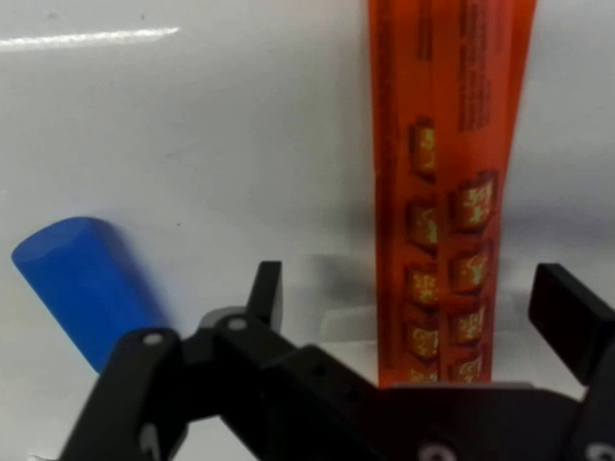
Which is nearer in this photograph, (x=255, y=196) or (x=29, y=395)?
(x=255, y=196)

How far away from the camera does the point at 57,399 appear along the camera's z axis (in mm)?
266

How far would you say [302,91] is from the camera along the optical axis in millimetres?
156

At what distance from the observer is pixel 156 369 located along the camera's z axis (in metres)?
0.10

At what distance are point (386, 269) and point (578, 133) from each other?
79 millimetres

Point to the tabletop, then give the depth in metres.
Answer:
(225, 127), 0.166 metres

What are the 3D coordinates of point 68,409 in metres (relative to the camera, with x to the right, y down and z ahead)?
(-0.136, 0.102, 0.271)

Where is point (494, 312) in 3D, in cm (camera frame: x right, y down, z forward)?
(8.0, 3.5, 19.8)

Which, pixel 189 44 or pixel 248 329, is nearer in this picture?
pixel 248 329

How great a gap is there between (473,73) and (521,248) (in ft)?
0.26

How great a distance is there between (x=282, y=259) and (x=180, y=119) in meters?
0.07

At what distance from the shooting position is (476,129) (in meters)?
0.14

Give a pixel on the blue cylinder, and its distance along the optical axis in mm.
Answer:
(87,291), 180 mm

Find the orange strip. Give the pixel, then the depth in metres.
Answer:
(444, 160), 0.144 metres

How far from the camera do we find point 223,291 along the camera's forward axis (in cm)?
20.9

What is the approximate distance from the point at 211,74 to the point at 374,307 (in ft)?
0.38

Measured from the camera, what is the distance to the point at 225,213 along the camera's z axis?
0.610ft

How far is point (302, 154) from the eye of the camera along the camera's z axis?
0.17 m

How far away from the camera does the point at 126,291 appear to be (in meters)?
0.19

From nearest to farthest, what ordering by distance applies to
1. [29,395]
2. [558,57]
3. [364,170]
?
[558,57]
[364,170]
[29,395]
